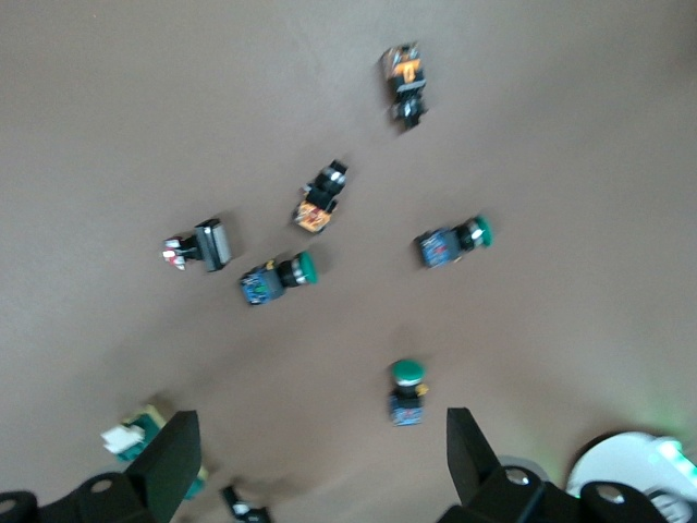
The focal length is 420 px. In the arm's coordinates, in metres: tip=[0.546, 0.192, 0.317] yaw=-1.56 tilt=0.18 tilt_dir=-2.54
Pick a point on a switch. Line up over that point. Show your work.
Switch: at (136, 436)
Where the gripper would land: (309, 242)
Offset right in the picture ≈ -0.198 m
Offset up in the picture ≈ -0.200 m
Picture right, in the arm's axes = (cos(yaw), sin(yaw)) = (cos(-1.56), sin(-1.56)) = (0.011, -1.000)
Picture up, in the arm's axes = (-sin(yaw), cos(yaw)) = (1.000, 0.011)
Move = offset right × picture right + offset up × picture up = -0.198 × (0.011, -1.000) + (-0.200) × (1.000, 0.011) = (-0.202, 0.196) m
New position = tip + move = (0.546, 0.192) + (-0.202, 0.196) = (0.344, 0.388) m
Length of the move = √((-0.202)² + 0.196²) = 0.281 m
Lined up before moving (within 0.02 m)? 0.281 ≥ 0.02, so no
